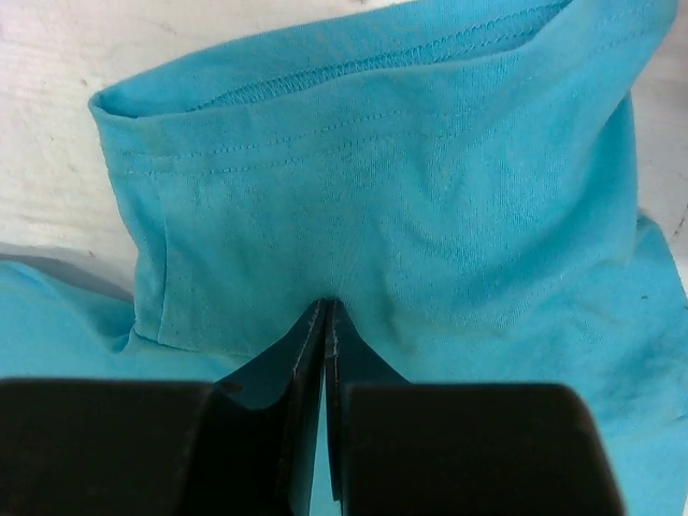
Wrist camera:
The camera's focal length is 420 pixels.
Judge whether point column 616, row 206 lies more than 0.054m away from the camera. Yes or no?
Yes.
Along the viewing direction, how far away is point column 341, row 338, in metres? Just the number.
0.106
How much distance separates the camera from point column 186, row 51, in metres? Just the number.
0.121
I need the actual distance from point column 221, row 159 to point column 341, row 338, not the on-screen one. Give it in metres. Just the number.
0.067
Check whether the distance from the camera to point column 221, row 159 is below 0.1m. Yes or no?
No.
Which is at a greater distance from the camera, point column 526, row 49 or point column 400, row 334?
point column 400, row 334
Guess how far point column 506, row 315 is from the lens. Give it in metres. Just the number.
0.140
